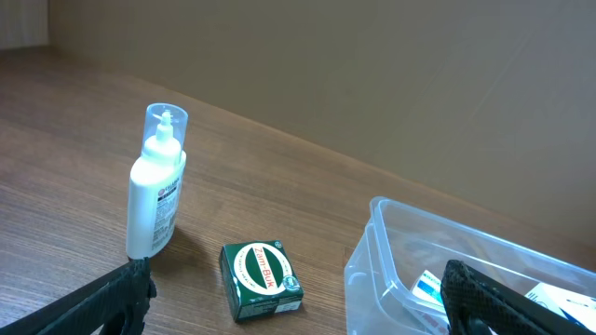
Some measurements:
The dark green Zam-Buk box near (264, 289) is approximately 62 mm in width.
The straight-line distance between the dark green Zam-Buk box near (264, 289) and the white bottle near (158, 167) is 133 mm.
